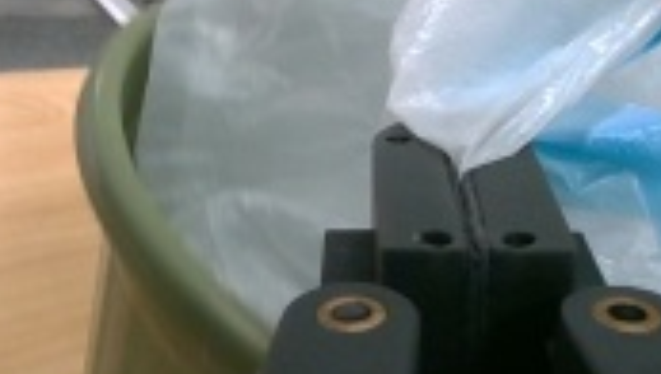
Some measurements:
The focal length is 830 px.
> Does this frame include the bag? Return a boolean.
True
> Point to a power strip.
I can't answer that: there isn't a power strip in the photo.
